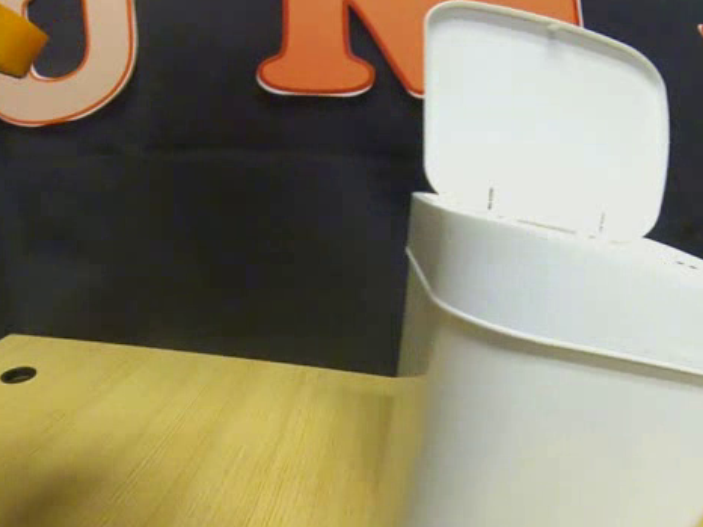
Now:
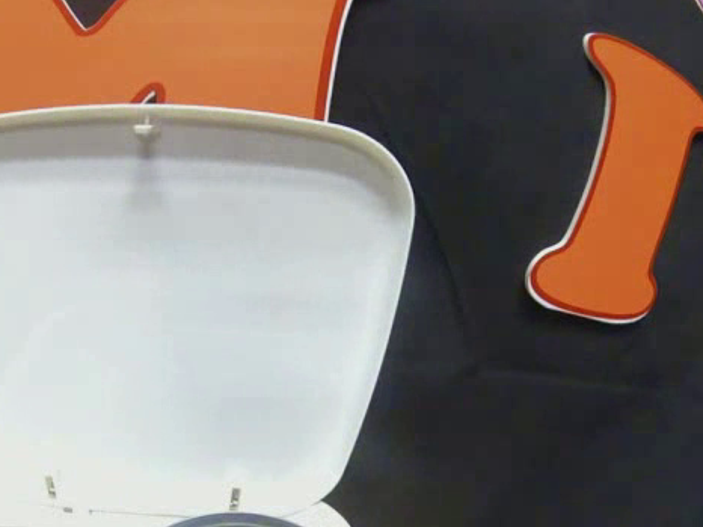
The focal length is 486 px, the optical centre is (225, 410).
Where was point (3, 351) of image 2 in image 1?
[486, 110]
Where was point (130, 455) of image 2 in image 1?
[551, 184]
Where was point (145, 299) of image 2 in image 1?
[561, 97]
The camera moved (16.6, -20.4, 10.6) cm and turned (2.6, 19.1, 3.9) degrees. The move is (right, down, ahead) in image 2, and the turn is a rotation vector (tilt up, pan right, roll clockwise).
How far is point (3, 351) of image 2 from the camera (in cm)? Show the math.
Match in image 1: (486, 110)
Lens distortion: too large to triangulate
Depth ≈ 18.2 cm
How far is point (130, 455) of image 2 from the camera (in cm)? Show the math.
Match in image 1: (551, 184)
Lens distortion: too large to triangulate
Depth ≈ 21.1 cm
